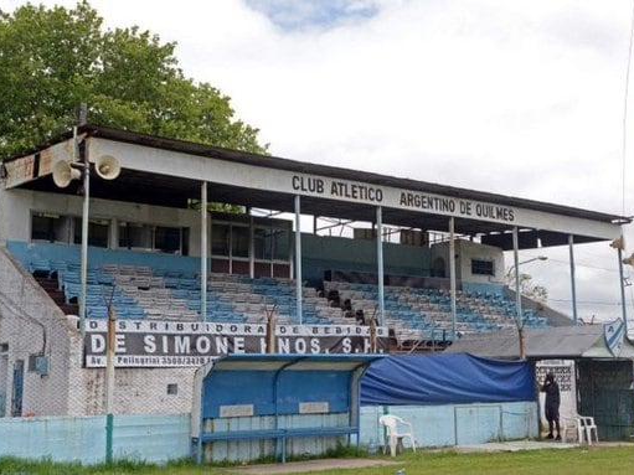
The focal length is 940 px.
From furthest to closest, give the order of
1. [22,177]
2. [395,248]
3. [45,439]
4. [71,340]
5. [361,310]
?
[395,248]
[361,310]
[22,177]
[71,340]
[45,439]

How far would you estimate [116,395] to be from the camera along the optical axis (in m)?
25.0

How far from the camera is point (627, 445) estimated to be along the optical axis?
23750 mm

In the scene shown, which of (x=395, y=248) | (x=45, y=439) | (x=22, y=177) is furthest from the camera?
(x=395, y=248)

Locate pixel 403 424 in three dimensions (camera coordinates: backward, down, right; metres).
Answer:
(-22.76, 4.57, 2.12)

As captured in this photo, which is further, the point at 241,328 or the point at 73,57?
the point at 73,57

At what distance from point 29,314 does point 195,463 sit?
1005 centimetres

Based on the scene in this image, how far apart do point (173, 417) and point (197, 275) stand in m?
15.1

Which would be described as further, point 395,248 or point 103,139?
point 395,248

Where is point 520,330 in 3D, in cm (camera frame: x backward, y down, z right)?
(-2621, 263, 574)

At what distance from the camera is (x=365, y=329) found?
3162 cm

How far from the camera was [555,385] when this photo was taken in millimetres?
25638

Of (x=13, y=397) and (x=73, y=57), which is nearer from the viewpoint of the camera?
(x=13, y=397)

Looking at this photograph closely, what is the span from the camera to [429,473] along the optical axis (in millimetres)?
17194

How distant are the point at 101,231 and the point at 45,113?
29.4 feet

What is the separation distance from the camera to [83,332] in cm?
2418

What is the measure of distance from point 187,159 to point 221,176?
4.33 ft

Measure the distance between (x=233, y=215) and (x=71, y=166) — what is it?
14.3 metres

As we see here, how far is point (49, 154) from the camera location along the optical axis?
28296 mm

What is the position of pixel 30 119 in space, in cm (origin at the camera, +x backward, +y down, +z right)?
(-3953, -491, -1192)

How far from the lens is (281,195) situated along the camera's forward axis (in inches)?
1322

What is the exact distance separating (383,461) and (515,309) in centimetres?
2386

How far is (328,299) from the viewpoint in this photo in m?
37.3
